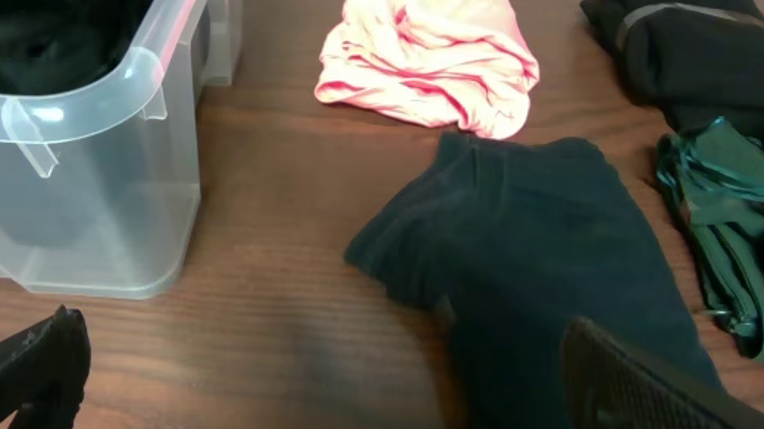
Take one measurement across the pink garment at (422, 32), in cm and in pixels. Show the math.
Real size ≈ 14.5 cm
Edge pixels: (342, 14), (534, 58)
Size in the image = sqrt((534 - 342)^2 + (58 - 14)^2) = 197 px
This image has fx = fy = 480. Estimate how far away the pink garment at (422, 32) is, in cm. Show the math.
Distance from the camera = focal length * real size / size in the image = 480 * 14.5 / 197 = 35.3 cm
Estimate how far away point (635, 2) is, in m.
0.36
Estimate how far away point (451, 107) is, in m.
0.31
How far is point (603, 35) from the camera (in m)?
0.39
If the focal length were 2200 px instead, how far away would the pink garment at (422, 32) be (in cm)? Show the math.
Distance from the camera = focal length * real size / size in the image = 2200 * 14.5 / 197 = 161.9 cm
